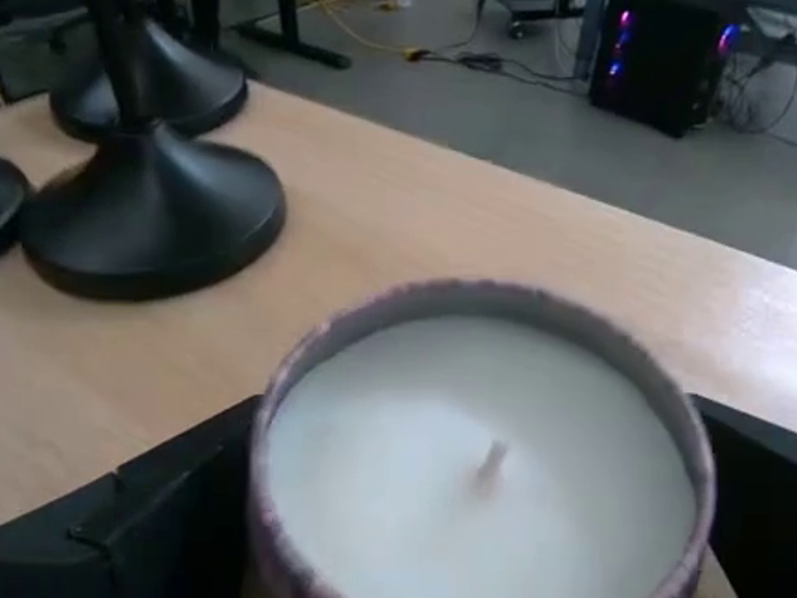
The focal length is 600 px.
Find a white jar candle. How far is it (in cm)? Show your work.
Pixel: (472, 463)
Edge pixels: (252, 462), (711, 462)
Span in pixels = 711 − 252 = 459 px
True span ≈ 6.0 cm
Depth = focal length × true span / span in pixels = 600 × 6.0 / 459 = 7.8 cm
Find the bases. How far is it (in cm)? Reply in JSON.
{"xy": [155, 215], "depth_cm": 14.8}
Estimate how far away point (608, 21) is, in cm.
237.8
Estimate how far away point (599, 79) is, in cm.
253.8
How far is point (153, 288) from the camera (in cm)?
14.4
